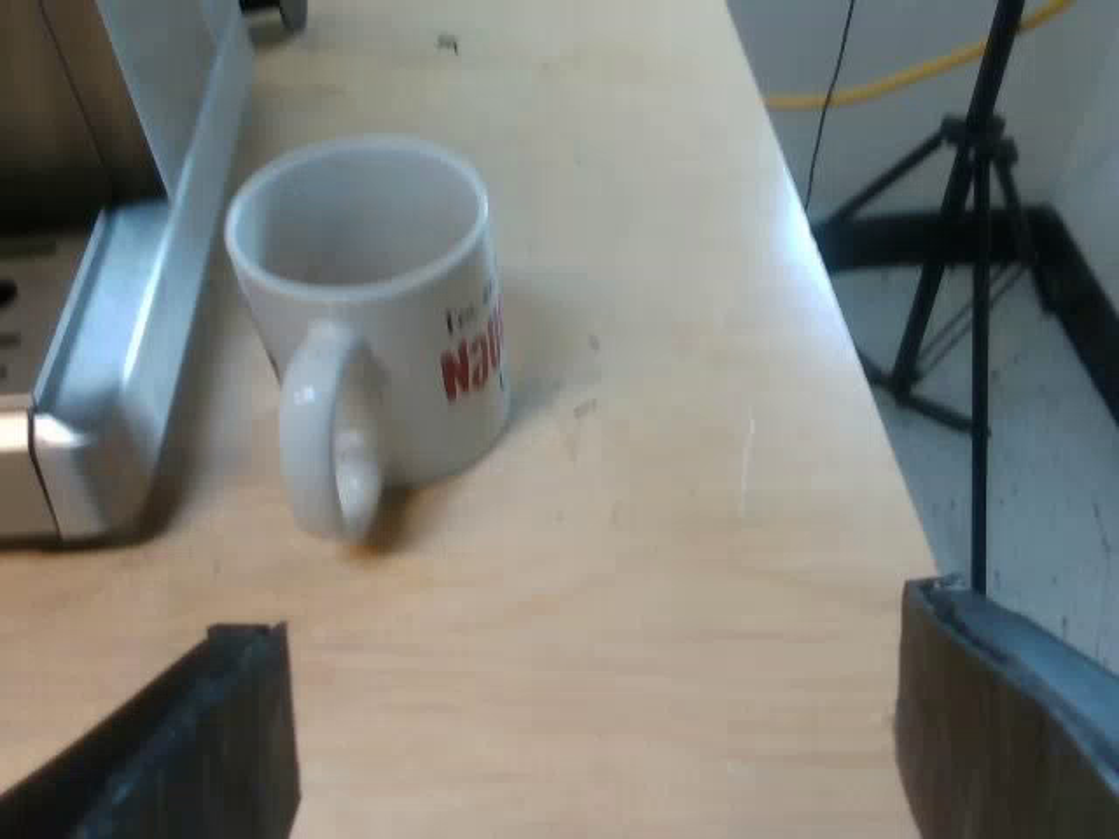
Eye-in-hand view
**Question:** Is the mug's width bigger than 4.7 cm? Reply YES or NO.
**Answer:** YES.

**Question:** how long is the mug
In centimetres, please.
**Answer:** About 12.1 cm.

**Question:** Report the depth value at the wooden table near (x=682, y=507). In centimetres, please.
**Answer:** About 37.6 cm.

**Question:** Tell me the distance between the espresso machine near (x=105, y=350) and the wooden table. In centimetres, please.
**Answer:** About 20.2 cm.

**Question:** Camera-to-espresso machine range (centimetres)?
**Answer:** About 35.9 cm.

